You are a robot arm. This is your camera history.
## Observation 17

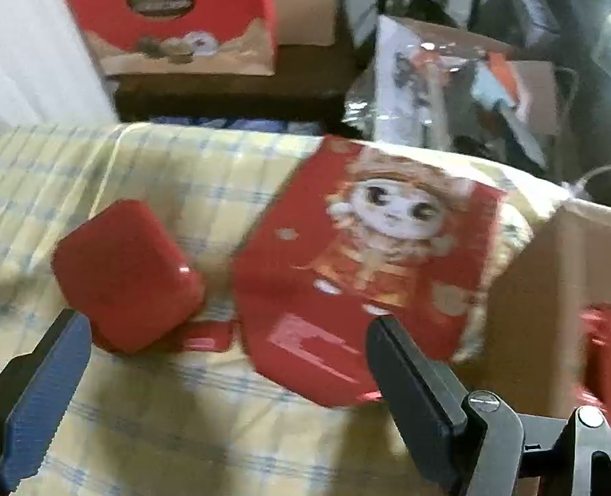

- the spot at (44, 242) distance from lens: 29.5 centimeters
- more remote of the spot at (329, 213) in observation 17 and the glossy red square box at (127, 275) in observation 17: the spot at (329, 213) in observation 17
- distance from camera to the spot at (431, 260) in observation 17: 25.6 centimeters
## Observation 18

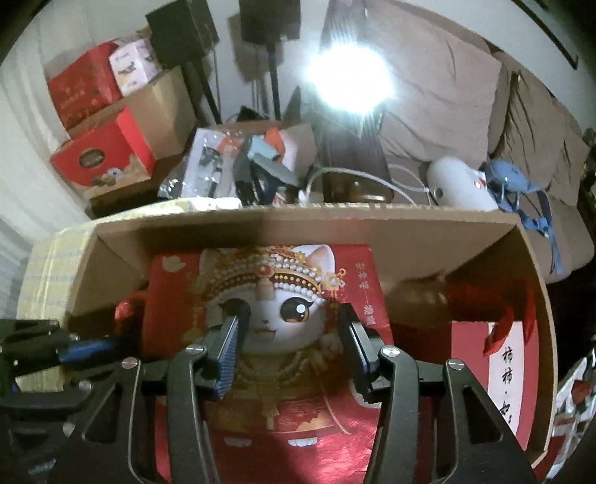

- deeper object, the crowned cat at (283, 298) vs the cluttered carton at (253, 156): the cluttered carton
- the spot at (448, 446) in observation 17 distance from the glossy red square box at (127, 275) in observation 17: 19.6 centimeters
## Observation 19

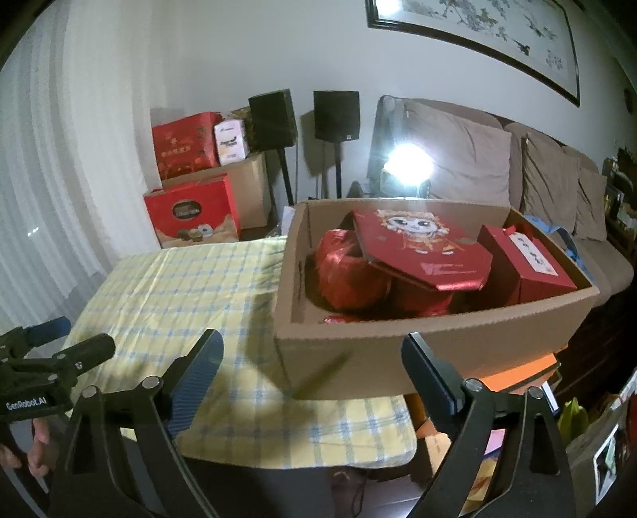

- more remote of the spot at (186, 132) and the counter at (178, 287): the spot at (186, 132)
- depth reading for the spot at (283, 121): 77.1 centimeters
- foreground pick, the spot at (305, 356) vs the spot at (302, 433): the spot at (305, 356)
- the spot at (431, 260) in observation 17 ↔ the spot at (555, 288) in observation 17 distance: 10.2 centimeters
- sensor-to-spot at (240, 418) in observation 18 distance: 9.2 centimeters
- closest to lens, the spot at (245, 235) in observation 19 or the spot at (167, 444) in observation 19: the spot at (167, 444) in observation 19
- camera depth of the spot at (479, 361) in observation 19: 17.9 centimeters
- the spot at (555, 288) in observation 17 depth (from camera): 16.1 centimeters
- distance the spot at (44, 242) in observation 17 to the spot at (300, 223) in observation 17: 21.3 centimeters
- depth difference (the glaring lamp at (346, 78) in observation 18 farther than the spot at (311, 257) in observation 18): 18.4 centimeters
